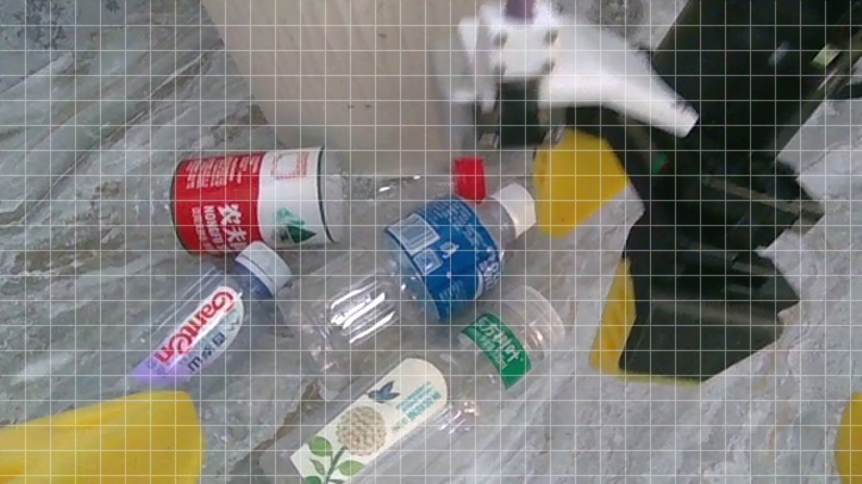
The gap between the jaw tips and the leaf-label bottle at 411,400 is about 229 millimetres.
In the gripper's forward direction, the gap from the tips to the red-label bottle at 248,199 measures 274 millimetres.
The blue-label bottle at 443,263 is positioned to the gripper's left.
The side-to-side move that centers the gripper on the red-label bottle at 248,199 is 161 millimetres to the left.
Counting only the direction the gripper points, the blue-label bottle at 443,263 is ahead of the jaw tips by 233 millimetres.
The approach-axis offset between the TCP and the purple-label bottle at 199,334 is 202 millimetres.
